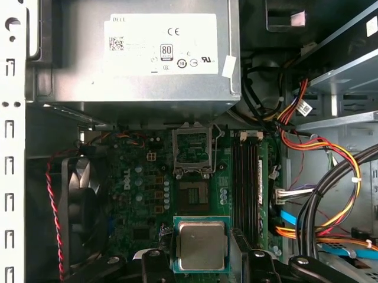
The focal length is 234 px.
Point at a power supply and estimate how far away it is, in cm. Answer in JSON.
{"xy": [142, 59], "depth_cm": 16.2}
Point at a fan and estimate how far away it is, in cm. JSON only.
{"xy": [82, 206], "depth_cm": 18.7}
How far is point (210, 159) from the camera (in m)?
0.293
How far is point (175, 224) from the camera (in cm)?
15.4
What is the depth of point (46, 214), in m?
0.159
